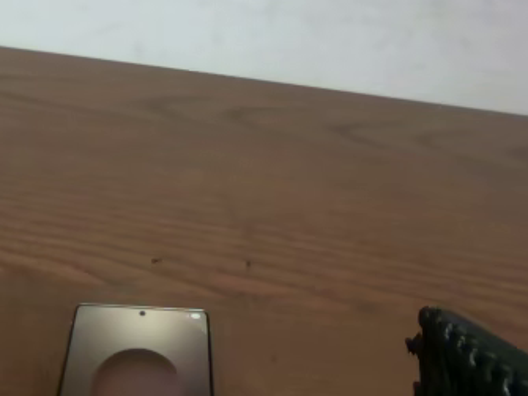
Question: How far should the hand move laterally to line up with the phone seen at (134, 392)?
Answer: Estimate: 2.9 centimetres left.

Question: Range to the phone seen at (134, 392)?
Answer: It's 25.9 centimetres away.

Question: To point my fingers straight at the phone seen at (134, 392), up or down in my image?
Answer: Should be down.

